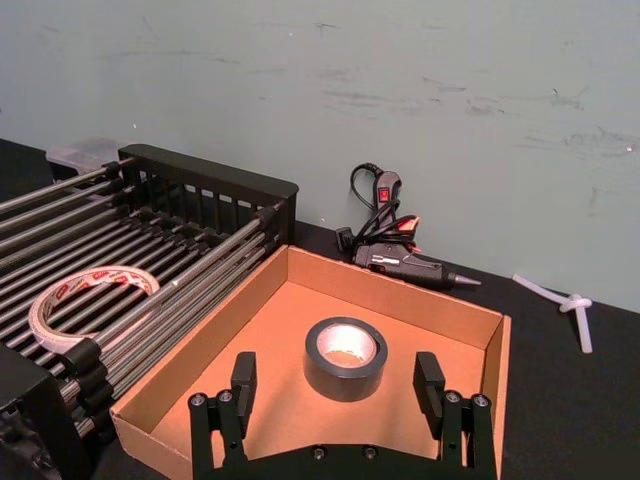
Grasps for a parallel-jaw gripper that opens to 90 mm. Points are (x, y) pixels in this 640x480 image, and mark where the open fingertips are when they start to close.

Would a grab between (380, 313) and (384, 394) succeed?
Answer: No

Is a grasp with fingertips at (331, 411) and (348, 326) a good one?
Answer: Yes

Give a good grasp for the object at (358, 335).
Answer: [[290, 356], [398, 373]]

